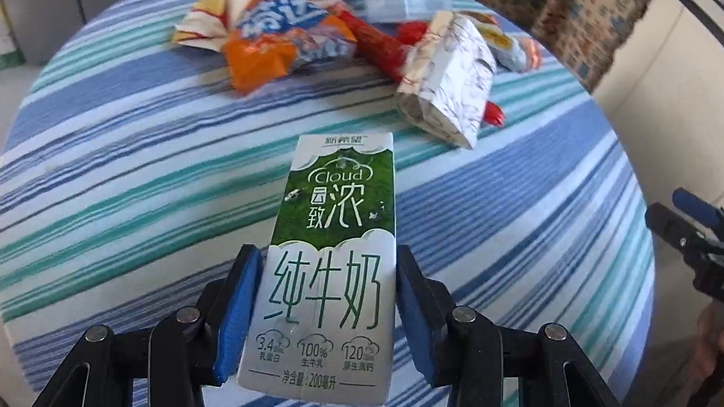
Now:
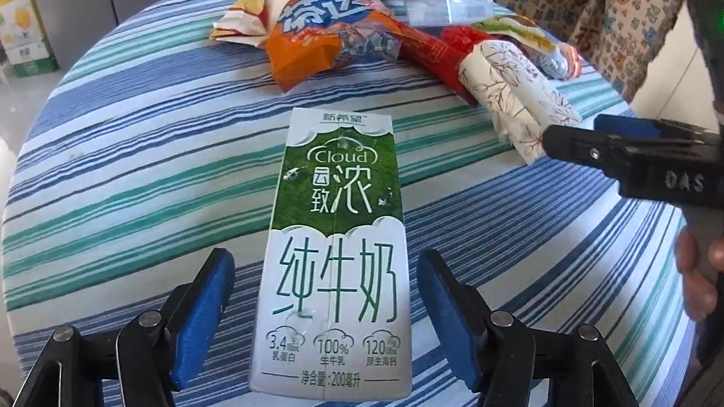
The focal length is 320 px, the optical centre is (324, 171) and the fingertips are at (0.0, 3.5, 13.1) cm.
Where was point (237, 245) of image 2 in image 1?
[207, 248]
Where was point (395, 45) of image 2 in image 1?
[349, 50]
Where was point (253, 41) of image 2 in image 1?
[214, 45]
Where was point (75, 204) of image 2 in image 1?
[57, 215]
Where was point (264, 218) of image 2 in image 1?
[228, 222]
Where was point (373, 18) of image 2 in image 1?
[328, 23]
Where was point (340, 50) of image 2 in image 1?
[295, 58]
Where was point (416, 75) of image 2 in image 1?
[371, 74]
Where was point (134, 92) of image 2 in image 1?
[103, 100]
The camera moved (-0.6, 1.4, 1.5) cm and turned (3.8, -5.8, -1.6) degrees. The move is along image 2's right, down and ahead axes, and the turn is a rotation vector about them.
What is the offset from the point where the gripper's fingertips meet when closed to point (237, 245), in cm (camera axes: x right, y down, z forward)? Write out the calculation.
Same point in image 1: (207, 248)
Lens distortion: too large to triangulate
Depth ≈ 14.5 cm
Right of the camera ≈ -4.1 cm
Down from the camera ≈ 3.5 cm
From the fingertips = (right, down, depth) − fingertips = (-4.1, 3.5, 14.5) − (0.0, 3.5, 13.1) = (-4.1, 0.0, 1.4) cm
Would the fingertips close on that exact spot? maybe
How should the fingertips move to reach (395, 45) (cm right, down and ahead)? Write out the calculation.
Same point in image 1: (349, 50)
Lens distortion: too large to triangulate
Depth ≈ 19.3 cm
Right of the camera ≈ 4.6 cm
Down from the camera ≈ -8.2 cm
From the fingertips = (right, down, depth) − fingertips = (4.6, -8.2, 19.3) − (0.0, 3.5, 13.1) = (4.6, -11.7, 6.2) cm
Would the fingertips close on that exact spot? no
